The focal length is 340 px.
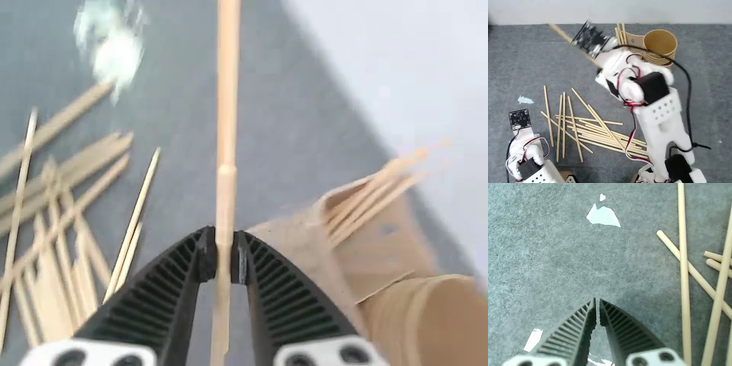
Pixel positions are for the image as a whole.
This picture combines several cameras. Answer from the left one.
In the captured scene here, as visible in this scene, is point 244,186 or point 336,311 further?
point 244,186

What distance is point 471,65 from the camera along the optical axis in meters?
0.340

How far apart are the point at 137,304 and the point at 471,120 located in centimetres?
39.6

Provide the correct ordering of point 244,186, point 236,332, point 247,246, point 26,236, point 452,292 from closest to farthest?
point 247,246
point 452,292
point 26,236
point 236,332
point 244,186

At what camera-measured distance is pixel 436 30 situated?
346mm

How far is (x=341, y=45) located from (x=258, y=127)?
151mm

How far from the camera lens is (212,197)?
0.365m

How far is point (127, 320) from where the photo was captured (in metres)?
0.084

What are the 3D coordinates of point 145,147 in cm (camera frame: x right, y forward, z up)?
(-11.0, 35.3, 3.7)

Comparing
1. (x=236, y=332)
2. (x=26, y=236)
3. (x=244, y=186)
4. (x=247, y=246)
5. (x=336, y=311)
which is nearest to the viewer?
(x=336, y=311)

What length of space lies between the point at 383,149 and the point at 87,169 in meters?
0.371

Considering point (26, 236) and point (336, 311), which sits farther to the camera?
point (26, 236)

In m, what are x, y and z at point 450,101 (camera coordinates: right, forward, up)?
(0.214, 0.372, 0.089)

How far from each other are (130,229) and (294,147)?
0.697 feet

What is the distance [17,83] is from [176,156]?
159 millimetres

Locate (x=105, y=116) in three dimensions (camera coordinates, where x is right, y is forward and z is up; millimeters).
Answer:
(-148, 346, 66)

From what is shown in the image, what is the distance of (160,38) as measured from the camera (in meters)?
0.392

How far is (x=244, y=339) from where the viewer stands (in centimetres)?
33.6

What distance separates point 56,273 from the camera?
29.4 centimetres

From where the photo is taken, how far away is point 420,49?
1.204 ft

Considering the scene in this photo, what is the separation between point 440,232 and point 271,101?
29.3 centimetres

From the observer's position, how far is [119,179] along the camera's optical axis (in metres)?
0.336
